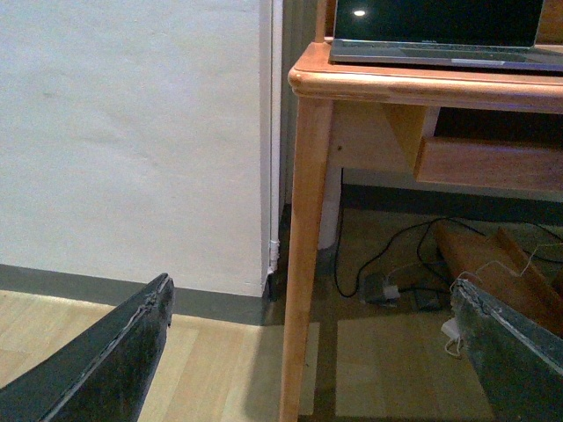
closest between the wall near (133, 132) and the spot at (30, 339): the wall near (133, 132)
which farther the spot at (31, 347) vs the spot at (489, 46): the spot at (31, 347)
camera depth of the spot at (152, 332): 8.6 centimetres
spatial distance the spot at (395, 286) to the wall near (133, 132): 87.2 centimetres
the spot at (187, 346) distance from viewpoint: 94.5 centimetres
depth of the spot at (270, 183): 84.1 centimetres
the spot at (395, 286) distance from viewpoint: 111.6 centimetres
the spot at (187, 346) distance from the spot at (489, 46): 93.6 centimetres
